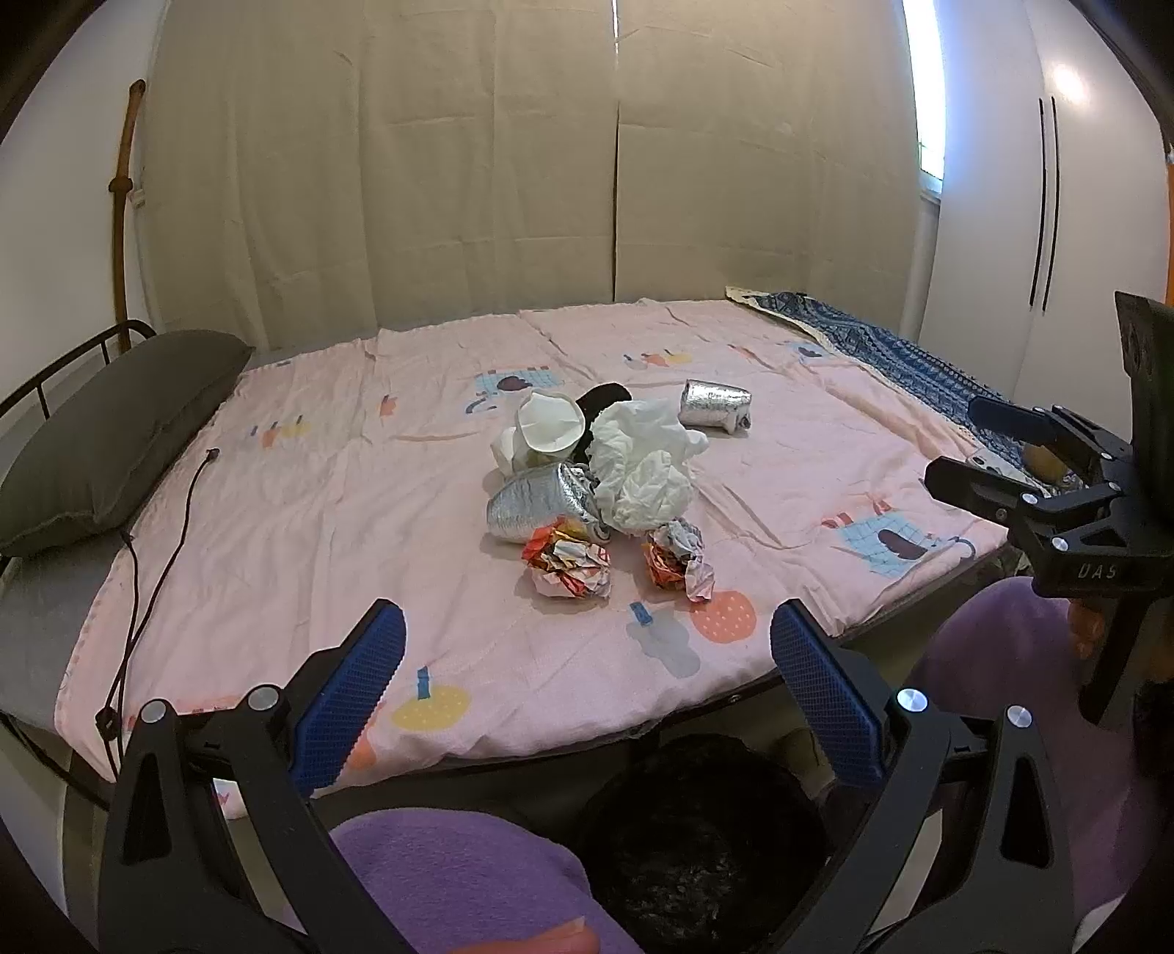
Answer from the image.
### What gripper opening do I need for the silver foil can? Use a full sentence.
Edge to edge, the silver foil can spans 0.050 m.

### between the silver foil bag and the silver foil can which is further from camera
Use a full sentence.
Out of the silver foil bag and the silver foil can, the one further from the camera is the silver foil can.

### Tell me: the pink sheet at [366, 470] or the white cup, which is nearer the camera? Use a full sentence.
Between the pink sheet and the white cup, the one closer to the camera is the white cup.

